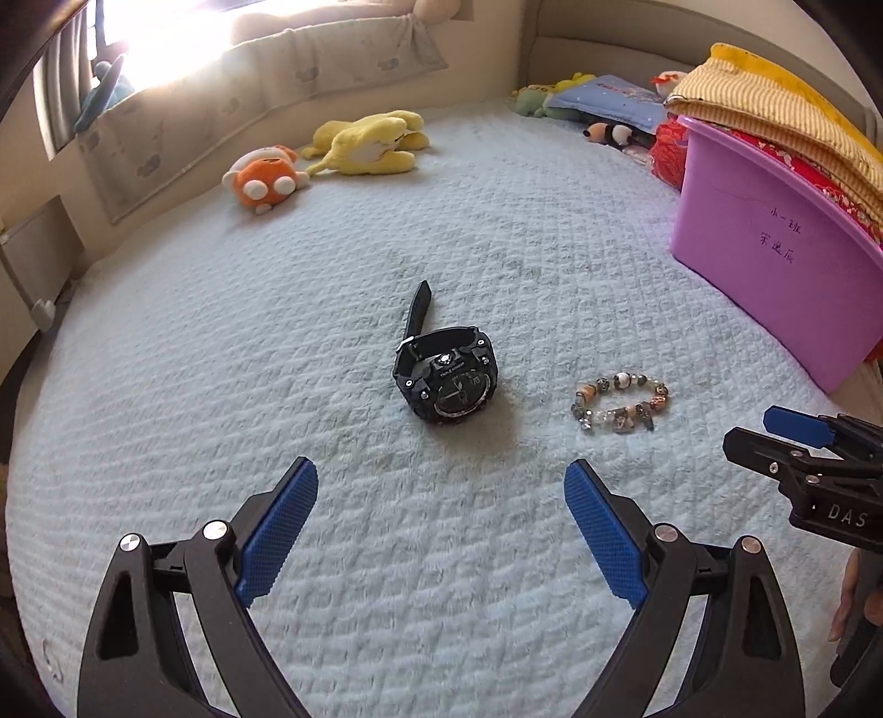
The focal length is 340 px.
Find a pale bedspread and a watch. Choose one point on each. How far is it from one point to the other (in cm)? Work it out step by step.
Pale bedspread: at (275, 343), depth ≈ 27.5 cm
Watch: at (444, 380), depth ≈ 20.0 cm
Difference in the image plane ≈ 15.2 cm
Depth difference = 27.5 - 20.0 = 7.5 cm
Total distance = √(difference in the image plane² + depth difference²) = √(15.2² + 7.5²) = 16.9 cm
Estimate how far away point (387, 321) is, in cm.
28.6
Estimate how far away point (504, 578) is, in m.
0.16
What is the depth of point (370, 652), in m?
0.13
